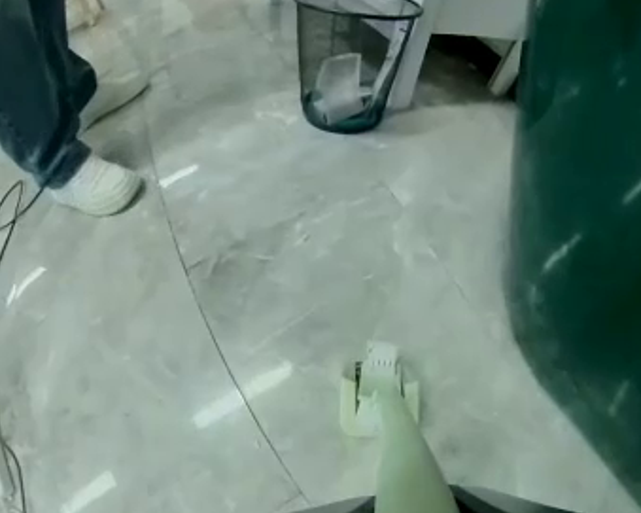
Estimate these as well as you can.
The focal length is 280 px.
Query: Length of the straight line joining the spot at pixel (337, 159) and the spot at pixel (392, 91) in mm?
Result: ~243 mm
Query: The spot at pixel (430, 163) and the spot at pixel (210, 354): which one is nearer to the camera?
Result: the spot at pixel (210, 354)
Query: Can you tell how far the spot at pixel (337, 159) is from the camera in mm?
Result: ~638 mm
